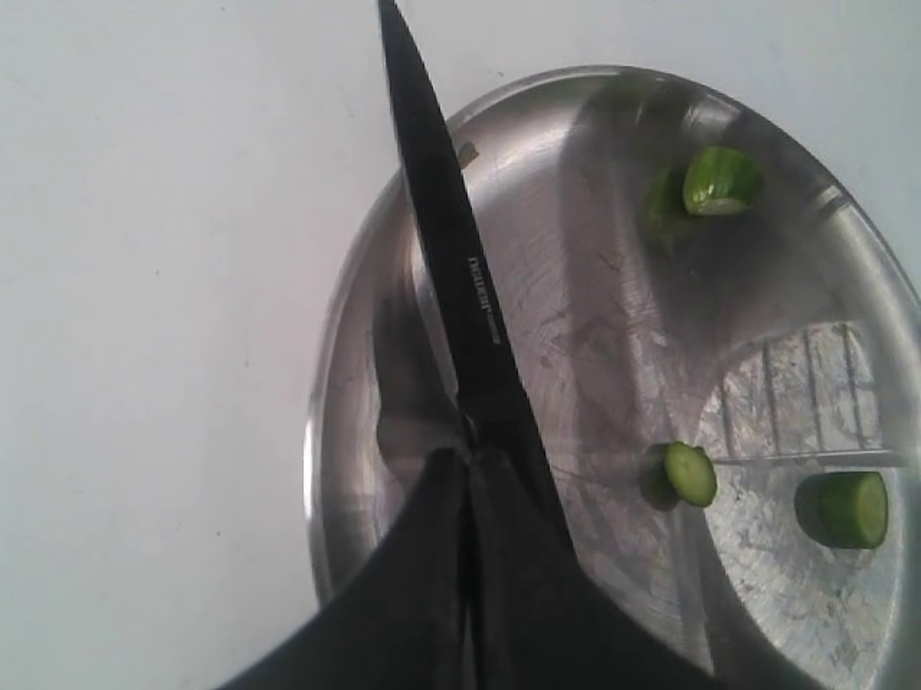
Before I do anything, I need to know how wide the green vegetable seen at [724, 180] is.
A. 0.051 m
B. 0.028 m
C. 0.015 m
B.
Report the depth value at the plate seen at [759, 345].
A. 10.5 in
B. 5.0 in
A.
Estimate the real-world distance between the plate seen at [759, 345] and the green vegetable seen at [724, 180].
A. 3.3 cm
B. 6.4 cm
B.
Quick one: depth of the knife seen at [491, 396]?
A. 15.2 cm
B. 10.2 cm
A.
